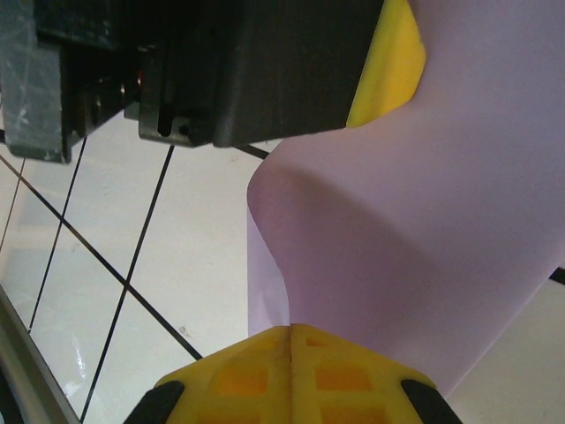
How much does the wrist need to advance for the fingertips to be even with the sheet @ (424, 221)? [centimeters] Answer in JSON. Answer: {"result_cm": 3}
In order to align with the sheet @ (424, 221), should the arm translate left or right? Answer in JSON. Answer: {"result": "right"}
